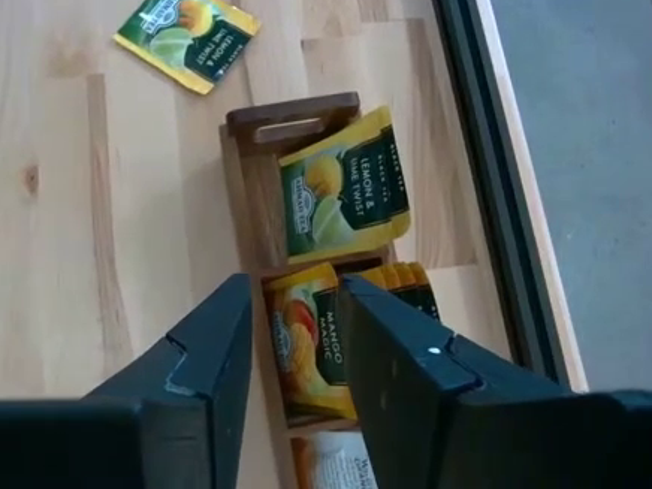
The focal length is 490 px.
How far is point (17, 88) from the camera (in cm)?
31.3
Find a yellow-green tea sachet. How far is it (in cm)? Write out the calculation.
Position in the image: (189, 32)
Edges: (143, 3), (234, 60)
Apparent span = sqrt((234 - 143)^2 + (60 - 3)^2) = 107 px
Physical span ≈ 7.5 cm
Depth = focal length * physical span / apparent span = 490 * 7.5 / 107 = 34.3 cm
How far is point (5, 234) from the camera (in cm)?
29.2
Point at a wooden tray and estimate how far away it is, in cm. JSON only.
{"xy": [268, 130], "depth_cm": 26.5}
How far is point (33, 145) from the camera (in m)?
0.305
